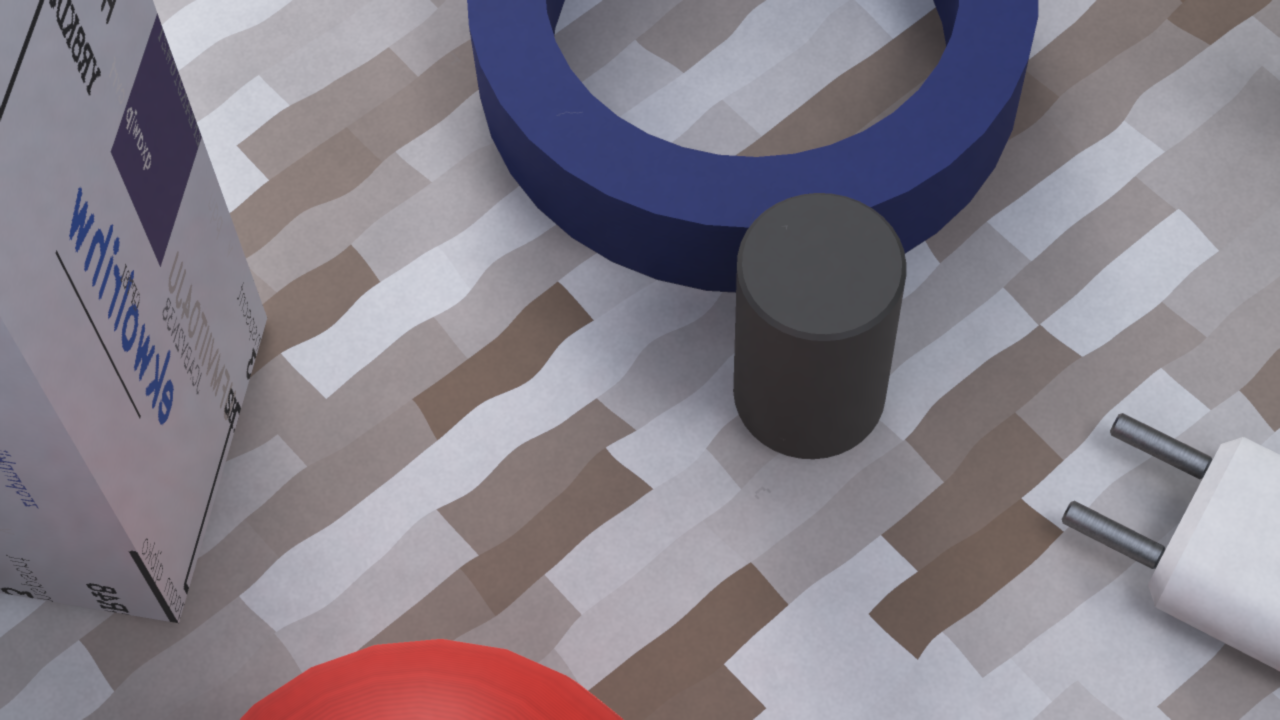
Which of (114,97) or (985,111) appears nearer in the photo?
(114,97)

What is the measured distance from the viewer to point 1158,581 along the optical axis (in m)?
0.38

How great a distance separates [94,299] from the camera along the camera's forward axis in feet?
1.07

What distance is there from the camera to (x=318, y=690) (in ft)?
1.05

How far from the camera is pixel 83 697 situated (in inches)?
15.25

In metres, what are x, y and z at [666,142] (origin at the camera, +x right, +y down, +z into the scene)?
(0.005, -0.038, 0.406)

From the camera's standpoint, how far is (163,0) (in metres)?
0.45

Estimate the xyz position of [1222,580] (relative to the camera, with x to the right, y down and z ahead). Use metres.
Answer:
(0.095, 0.036, 0.376)

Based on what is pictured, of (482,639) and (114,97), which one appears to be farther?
(482,639)

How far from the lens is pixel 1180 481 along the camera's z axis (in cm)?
40.1

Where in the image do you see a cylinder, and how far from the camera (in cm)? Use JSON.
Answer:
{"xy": [816, 323], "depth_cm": 36.3}

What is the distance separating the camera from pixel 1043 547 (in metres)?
0.40

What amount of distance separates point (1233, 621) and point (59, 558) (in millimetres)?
191

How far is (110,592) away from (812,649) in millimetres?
118

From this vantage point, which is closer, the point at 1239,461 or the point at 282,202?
the point at 1239,461

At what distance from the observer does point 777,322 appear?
1.193 feet

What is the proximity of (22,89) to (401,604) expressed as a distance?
0.14 meters

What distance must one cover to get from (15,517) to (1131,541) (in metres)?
0.18
